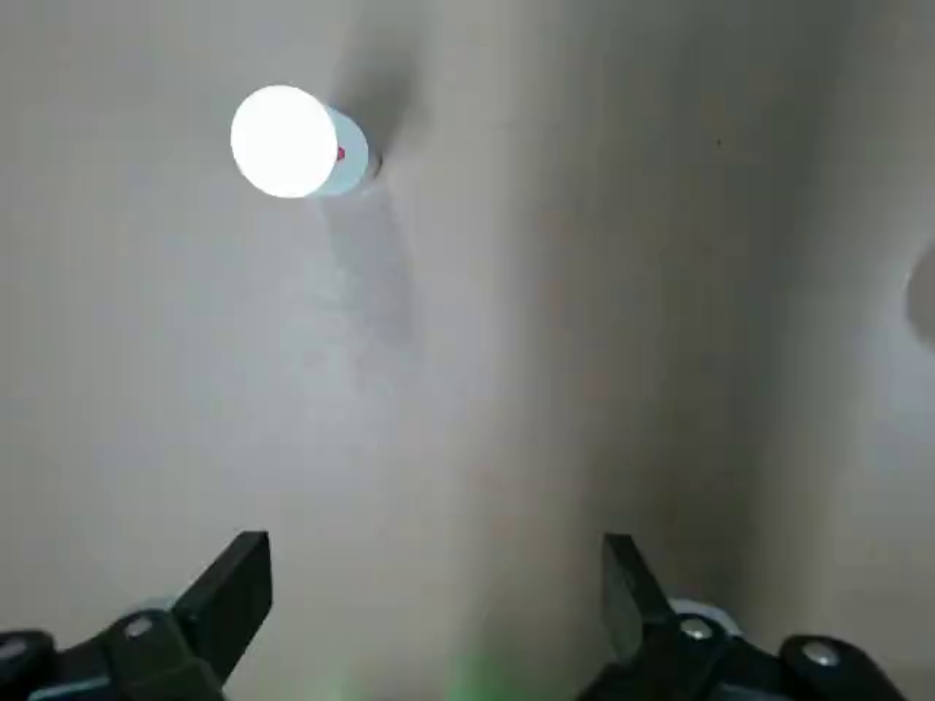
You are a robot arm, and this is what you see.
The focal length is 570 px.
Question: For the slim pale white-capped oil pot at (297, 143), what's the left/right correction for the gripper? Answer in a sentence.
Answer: With respect to the gripper tips, the lateral displacement of the slim pale white-capped oil pot at (297, 143) is 9 centimeters to the left.

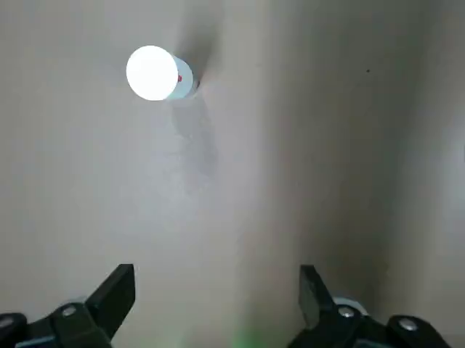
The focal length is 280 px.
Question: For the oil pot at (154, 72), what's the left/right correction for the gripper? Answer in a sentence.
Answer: With respect to the gripper tips, the lateral displacement of the oil pot at (154, 72) is 8 centimeters to the left.

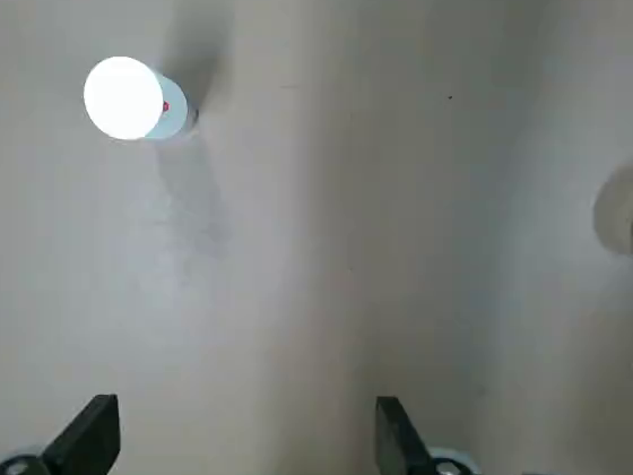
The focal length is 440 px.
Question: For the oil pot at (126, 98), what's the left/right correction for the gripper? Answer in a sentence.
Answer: With respect to the gripper tips, the lateral displacement of the oil pot at (126, 98) is 11 centimeters to the left.

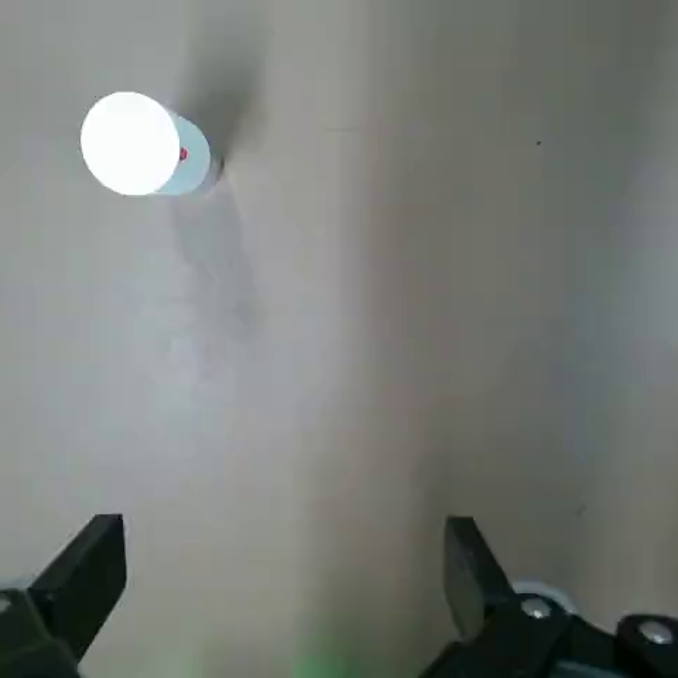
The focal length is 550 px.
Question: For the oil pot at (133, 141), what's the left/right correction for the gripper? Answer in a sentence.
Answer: With respect to the gripper tips, the lateral displacement of the oil pot at (133, 141) is 10 centimeters to the left.

